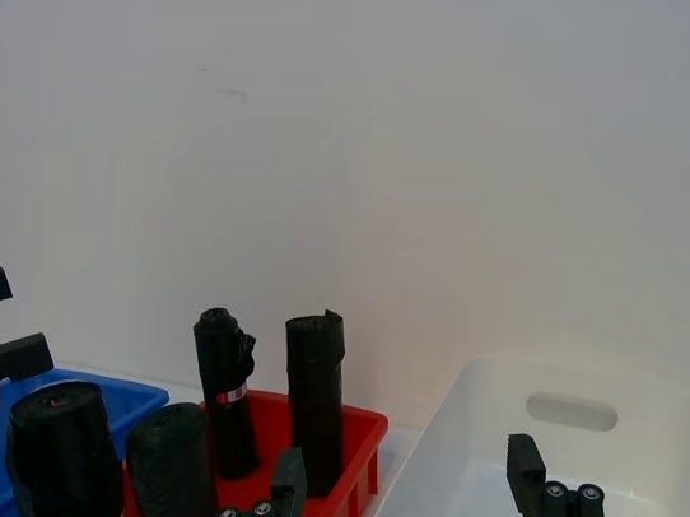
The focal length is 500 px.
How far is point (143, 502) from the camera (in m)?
0.265
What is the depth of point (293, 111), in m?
0.490
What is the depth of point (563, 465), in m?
0.460
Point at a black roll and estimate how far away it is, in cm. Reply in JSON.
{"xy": [316, 350], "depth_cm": 40.4}
